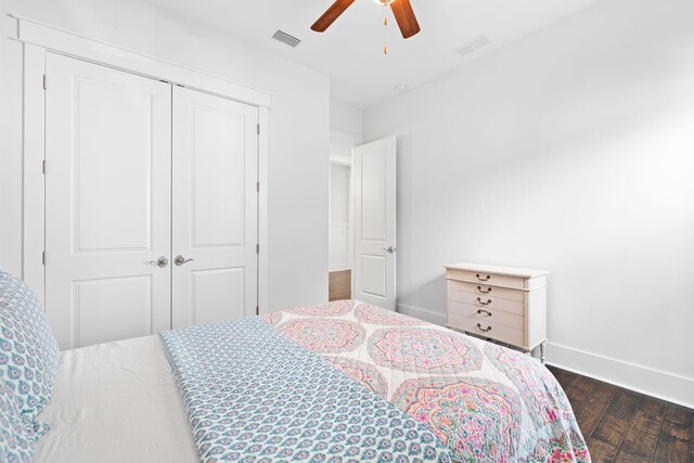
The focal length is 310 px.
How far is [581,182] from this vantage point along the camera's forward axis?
248 centimetres

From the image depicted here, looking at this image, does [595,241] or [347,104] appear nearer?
[595,241]

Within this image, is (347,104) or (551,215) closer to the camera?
(551,215)

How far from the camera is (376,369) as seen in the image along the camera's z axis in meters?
1.16

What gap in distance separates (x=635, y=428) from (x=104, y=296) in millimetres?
3450

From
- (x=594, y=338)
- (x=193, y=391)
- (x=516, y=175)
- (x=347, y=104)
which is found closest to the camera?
(x=193, y=391)

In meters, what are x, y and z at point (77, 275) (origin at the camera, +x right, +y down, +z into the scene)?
(-1.80, 0.30, 2.09)

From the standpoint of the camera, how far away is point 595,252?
2418mm

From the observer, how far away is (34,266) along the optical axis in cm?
195

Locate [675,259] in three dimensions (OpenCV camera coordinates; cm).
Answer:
(220, 19, 210)

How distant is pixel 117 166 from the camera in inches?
87.9

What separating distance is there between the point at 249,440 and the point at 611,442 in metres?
2.00

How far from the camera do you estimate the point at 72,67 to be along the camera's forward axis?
81.4 inches

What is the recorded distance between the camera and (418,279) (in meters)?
3.76

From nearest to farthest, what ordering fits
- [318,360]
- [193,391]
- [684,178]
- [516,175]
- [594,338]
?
[193,391] < [318,360] < [684,178] < [594,338] < [516,175]

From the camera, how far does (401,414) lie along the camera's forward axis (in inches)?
34.3

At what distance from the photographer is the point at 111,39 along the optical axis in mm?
2197

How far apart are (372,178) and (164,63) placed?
2472 millimetres

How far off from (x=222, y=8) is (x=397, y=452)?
298cm

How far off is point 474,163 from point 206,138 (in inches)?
100

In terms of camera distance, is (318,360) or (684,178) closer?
(318,360)

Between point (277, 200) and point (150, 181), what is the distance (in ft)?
3.45

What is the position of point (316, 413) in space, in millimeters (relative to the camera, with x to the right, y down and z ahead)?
(-88, 519, 891)
